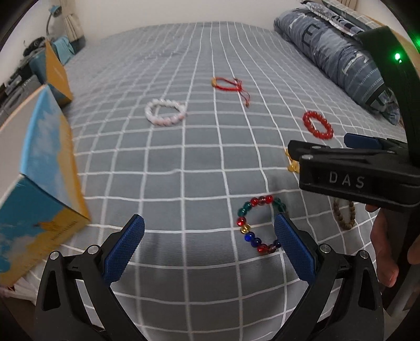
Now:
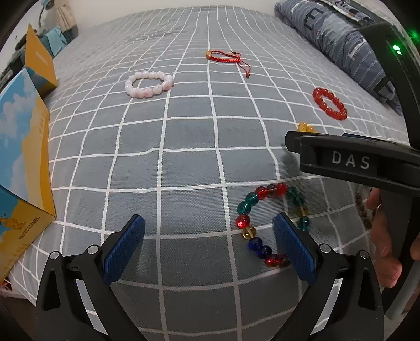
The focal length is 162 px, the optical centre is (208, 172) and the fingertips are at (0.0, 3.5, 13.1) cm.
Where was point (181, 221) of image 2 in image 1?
[199, 221]
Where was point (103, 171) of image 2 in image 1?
[135, 185]
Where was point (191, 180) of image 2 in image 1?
[205, 193]
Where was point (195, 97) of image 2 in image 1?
[205, 126]
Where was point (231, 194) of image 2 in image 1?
[234, 203]
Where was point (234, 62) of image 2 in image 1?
[236, 90]
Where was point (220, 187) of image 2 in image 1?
[226, 198]
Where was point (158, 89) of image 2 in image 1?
[176, 119]
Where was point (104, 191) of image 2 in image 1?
[137, 200]
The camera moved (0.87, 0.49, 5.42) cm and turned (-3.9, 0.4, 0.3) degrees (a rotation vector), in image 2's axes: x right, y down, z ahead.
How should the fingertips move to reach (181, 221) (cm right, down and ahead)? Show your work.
Same point in image 1: (199, 221)
Lens distortion: small
Without the rotation = (199, 221) rotated by (3.9, -0.4, -0.3) degrees = (198, 209)
Parallax in x = 198 - 181 = 17 px
Pixels from centre = 198 - 208 = -10 px
Depth = (focal length · move right - pixels from centre · move ahead) / parallax = (162 · 0.87 - (-10) · 5.42) / 17 = (140.94 - (-54.2)) / 17 = 195.14 / 17 = 11.5 cm
Right of the camera = (x - centre x) · depth / focal length = (181 - 208) · 11.5 / 162 = -1.9 cm
Down from the camera = (y - centre y) · depth / focal length = (221 - 172) · 11.5 / 162 = 3.5 cm
Offset = (right, down, depth) - fingertips = (-1.9, 3.5, 11.5) - (0.0, 3.5, 13.1) = (-1.9, 0.0, -1.6) cm
Between the fingers? maybe
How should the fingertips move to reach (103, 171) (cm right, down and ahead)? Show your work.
Same point in image 1: (135, 185)
Lens distortion: too large to triangulate
Estimated depth ≈ 12.6 cm
Right of the camera ≈ -9.8 cm
Down from the camera ≈ 0.0 cm
Offset = (right, down, depth) - fingertips = (-9.8, 0.0, 12.6) - (0.0, 3.5, 13.1) = (-9.8, -3.5, -0.5) cm
Between the fingers? no
